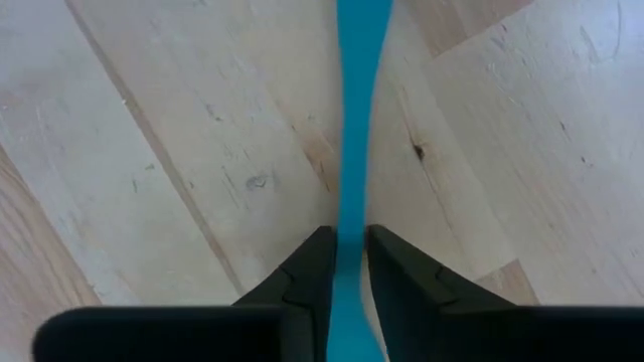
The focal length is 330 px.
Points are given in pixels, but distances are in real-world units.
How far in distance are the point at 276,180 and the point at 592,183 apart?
0.346ft

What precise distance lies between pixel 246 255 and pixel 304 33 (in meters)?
0.074

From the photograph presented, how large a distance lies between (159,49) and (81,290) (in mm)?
84

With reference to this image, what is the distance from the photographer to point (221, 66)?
0.103 meters

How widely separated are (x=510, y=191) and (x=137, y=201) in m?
0.124

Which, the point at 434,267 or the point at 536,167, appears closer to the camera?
the point at 434,267

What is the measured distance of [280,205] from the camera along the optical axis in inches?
4.22

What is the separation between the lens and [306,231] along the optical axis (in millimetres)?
108

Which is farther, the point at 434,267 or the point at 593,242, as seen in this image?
the point at 593,242

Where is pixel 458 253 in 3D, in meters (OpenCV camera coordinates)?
(0.045, 0.024, 0.109)

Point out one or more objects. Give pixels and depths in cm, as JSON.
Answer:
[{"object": "teal spoon", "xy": [351, 151], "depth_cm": 10.4}]

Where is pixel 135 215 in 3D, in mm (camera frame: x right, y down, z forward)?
(-62, 10, 107)

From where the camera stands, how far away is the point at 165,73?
0.337 ft

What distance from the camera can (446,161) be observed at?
10.7 cm

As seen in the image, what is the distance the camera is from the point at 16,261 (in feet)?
0.353

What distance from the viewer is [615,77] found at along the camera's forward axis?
0.105 metres

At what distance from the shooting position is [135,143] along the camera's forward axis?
0.105 meters
